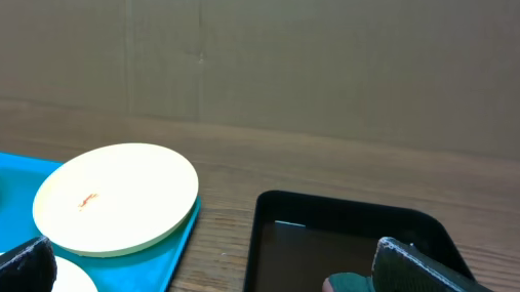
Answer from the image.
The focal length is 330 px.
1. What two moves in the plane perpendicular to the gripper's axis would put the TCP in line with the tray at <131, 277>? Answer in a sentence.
The alignment correction needed for the tray at <131, 277> in the tool frame is 7.7cm left and 18.2cm down.
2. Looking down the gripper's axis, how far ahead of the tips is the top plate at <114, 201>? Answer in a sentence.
For the fingertips to be even with the top plate at <114, 201>, the arm must advance 25.9cm.
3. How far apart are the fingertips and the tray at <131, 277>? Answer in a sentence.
The gap from the gripper tips to the tray at <131, 277> is around 25.2cm.
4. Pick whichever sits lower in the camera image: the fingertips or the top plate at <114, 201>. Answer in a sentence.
The fingertips are lower in the camera image.
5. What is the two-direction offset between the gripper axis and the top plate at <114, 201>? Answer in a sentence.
The sideways and vertical offset from the gripper's axis to the top plate at <114, 201> is 12.0cm left and 17.2cm down.
